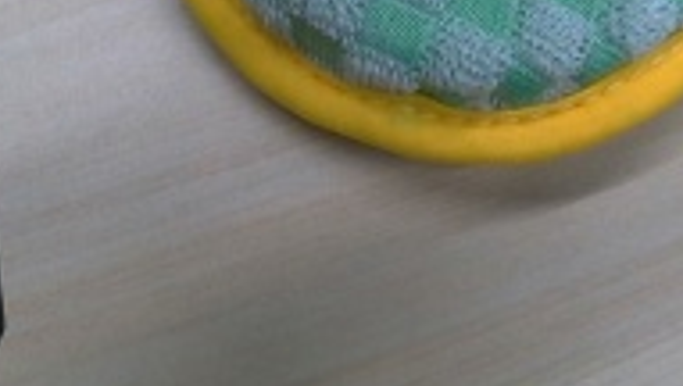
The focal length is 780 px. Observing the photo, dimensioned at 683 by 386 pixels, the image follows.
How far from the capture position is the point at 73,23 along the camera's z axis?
148 mm

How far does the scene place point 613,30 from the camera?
12.8 centimetres

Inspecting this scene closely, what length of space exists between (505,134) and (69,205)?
0.264 ft

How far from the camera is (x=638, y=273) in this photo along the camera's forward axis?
0.488 ft

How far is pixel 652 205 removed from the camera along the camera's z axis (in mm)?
151

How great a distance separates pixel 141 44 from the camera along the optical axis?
0.486 ft

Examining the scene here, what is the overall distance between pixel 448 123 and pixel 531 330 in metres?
0.04

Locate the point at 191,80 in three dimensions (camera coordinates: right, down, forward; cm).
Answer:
(-2.9, -2.2, 14.8)

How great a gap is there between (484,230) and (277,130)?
0.04 m

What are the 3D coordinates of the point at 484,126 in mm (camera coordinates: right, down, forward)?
(25, -12, 136)

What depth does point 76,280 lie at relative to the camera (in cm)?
14.1

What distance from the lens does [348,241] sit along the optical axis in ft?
0.48

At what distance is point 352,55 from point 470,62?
0.76 inches

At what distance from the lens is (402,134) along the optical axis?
0.14 m

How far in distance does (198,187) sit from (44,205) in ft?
0.10

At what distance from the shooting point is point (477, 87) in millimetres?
128

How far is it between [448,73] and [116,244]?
0.223ft

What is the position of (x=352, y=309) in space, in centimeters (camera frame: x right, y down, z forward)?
(0.2, 2.1, 14.4)
